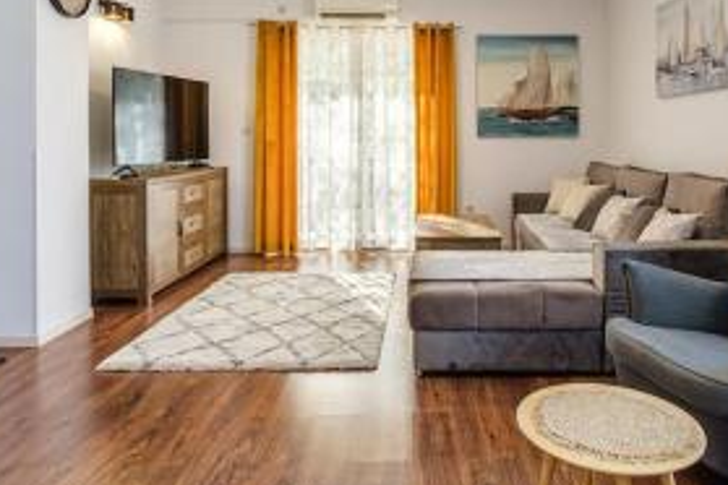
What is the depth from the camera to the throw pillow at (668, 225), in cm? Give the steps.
Opposite edges: (636, 240), (699, 216)
True size across the view: about 34.5 cm
Apparent size = sqrt((699 - 636)^2 + (240 - 216)^2) = 67 px
Focal length: about 680 px
Depth = focal length * true size / apparent size = 680 * 34.5 / 67 = 350.1 cm
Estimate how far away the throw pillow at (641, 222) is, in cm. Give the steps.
Opposite edges: (652, 201), (623, 241)
True size across the view: about 30.0 cm
Apparent size = sqrt((652 - 623)^2 + (241 - 201)^2) = 49 px
Depth = focal length * true size / apparent size = 680 * 30.0 / 49 = 416.3 cm
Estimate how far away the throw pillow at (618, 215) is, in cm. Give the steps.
Opposite edges: (593, 236), (646, 199)
True size across the view: about 41.3 cm
Apparent size = sqrt((646 - 593)^2 + (236 - 199)^2) = 65 px
Depth = focal length * true size / apparent size = 680 * 41.3 / 65 = 432.1 cm
